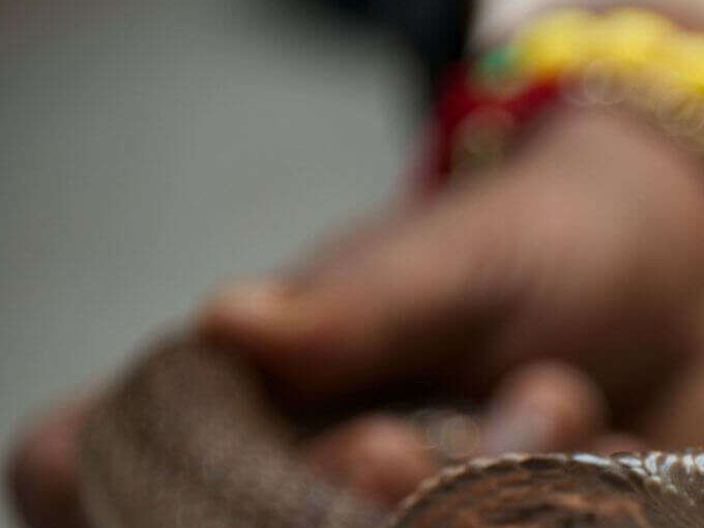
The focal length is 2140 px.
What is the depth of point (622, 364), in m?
0.36
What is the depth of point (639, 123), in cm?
39.0
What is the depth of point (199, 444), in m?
0.30
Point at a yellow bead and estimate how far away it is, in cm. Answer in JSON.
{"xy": [629, 37], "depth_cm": 39.2}
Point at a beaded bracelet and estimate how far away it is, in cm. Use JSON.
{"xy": [669, 101], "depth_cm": 39.1}
